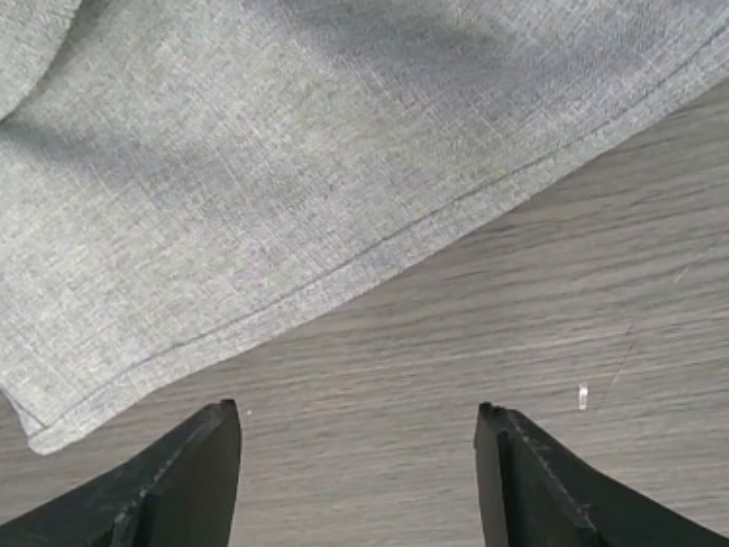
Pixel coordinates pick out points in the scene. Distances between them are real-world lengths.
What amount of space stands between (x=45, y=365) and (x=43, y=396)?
0.52 inches

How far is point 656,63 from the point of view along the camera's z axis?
0.620 feet

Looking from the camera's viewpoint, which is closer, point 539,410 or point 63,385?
point 539,410

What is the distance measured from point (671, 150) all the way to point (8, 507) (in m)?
0.28

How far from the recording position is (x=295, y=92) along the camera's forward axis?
0.22 meters

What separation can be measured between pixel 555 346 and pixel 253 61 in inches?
4.66

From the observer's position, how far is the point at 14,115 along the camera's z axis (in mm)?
243

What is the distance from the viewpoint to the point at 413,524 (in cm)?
25.5

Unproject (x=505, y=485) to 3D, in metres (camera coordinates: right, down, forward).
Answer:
(0.024, 0.037, 0.129)

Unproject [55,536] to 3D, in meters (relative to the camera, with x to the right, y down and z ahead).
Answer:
(-0.034, 0.029, 0.081)

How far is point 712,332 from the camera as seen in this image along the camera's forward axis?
206 mm

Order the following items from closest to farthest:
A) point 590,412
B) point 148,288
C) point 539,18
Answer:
point 539,18, point 590,412, point 148,288

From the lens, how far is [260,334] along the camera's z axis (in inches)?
9.69

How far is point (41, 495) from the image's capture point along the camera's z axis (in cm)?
30.1

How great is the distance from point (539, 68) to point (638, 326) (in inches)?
2.98

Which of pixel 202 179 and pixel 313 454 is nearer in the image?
pixel 202 179

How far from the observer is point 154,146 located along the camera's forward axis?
0.23m

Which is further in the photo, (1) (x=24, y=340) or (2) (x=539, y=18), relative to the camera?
(1) (x=24, y=340)

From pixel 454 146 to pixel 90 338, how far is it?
5.64 inches

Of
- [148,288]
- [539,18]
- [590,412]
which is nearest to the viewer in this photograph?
[539,18]

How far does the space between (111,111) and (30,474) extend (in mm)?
156

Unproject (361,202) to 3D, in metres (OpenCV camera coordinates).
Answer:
(-0.001, -0.020, 0.222)

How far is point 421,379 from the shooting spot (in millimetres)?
236
